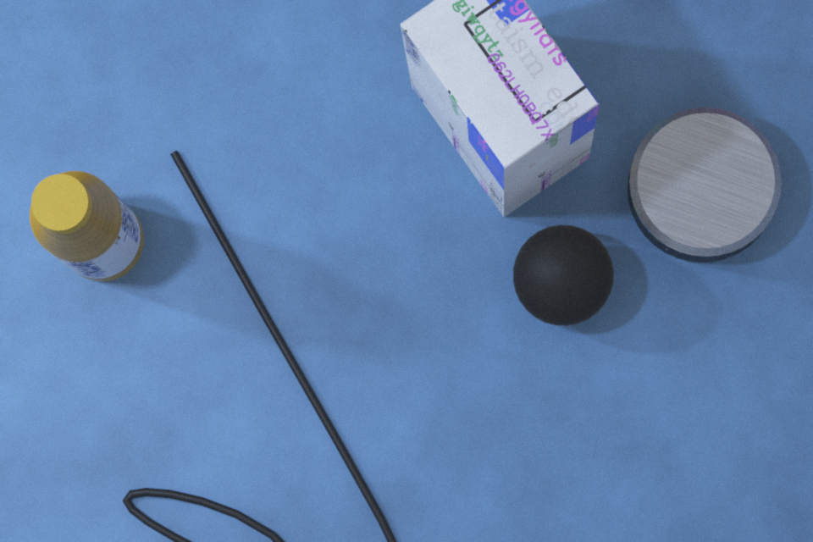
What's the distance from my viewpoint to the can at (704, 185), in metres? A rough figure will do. 1.4
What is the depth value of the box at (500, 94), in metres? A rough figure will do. 1.3
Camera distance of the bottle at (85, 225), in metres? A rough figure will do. 1.3
